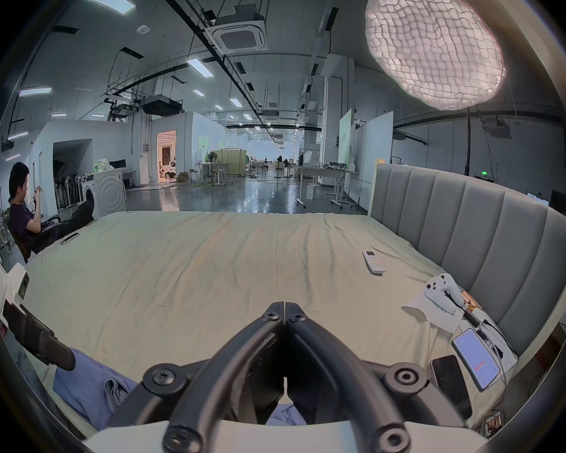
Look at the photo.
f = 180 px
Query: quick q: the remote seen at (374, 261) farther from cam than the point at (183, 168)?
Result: No
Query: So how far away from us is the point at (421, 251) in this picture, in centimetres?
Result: Approximately 58.0 cm
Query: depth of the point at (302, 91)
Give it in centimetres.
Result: Approximately 586.7 cm
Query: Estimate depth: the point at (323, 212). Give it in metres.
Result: Approximately 2.945 m
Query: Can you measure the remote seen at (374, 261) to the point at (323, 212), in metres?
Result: Approximately 2.463 m
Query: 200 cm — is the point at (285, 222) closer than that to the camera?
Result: Yes
